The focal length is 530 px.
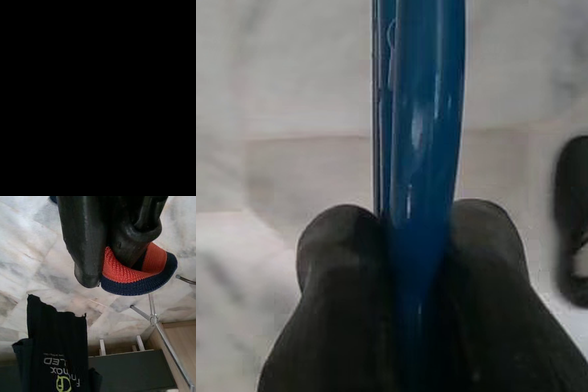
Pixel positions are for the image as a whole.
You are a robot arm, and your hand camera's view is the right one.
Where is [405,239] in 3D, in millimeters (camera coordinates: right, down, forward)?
(2, 6, 72)

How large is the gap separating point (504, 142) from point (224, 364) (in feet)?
1.462

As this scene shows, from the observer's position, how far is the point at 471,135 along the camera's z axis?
0.607 metres

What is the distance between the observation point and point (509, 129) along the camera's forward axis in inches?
23.74

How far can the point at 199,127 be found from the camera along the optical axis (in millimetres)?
638

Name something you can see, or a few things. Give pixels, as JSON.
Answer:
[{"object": "blue hanger", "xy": [423, 75]}]

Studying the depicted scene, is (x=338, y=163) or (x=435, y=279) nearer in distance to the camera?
(x=435, y=279)

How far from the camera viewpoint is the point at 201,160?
2.102ft

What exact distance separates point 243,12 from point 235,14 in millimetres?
10

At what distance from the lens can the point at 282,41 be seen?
620 millimetres

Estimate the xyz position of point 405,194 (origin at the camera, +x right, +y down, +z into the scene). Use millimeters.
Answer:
(2, 0, 71)

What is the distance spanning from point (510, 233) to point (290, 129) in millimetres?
570

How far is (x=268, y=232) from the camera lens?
0.642 metres

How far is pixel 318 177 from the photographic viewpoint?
0.629m

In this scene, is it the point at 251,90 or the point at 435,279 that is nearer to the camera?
the point at 435,279

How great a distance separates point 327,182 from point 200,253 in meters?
0.190

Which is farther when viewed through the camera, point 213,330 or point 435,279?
point 213,330

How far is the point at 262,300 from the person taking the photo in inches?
25.67
